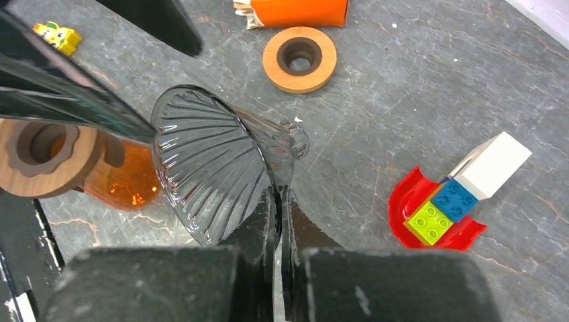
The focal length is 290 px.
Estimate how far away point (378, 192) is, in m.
0.355
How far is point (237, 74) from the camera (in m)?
0.419
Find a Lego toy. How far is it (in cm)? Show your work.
Pixel: (62, 37)
Edge pixels: (42, 24), (76, 46)
Apparent span = sqrt((76 - 42)**2 + (46 - 24)**2) = 40 px
True span ~ 6.6 cm
Depth = focal length * true span / apparent span = 290 * 6.6 / 40 = 47.9 cm
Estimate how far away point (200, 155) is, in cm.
18.0
